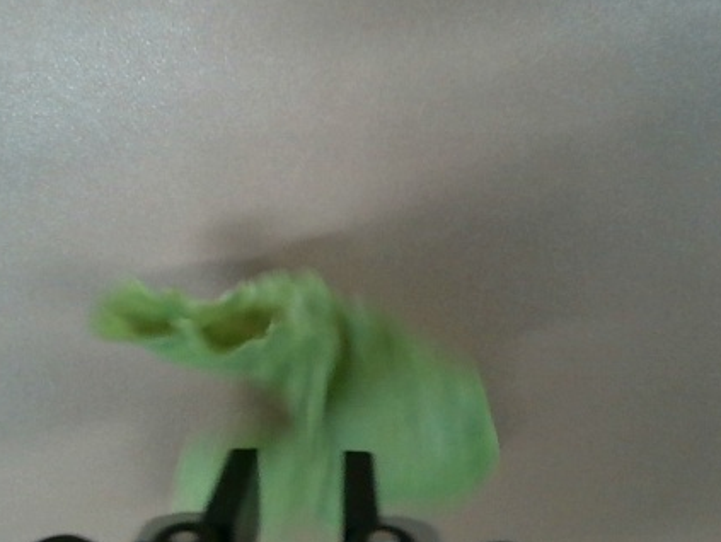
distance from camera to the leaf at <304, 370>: 218 mm
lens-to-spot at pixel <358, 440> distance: 229 mm
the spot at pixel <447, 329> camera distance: 246 mm
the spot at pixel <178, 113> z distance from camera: 215 mm
